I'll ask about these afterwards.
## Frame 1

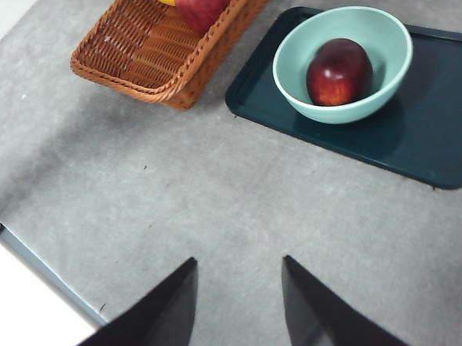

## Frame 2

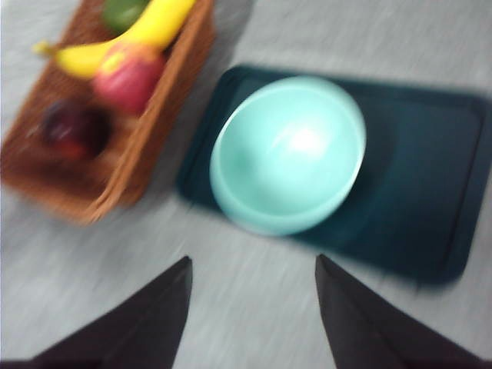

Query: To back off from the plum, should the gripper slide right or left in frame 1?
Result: left
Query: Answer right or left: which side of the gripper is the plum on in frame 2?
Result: left
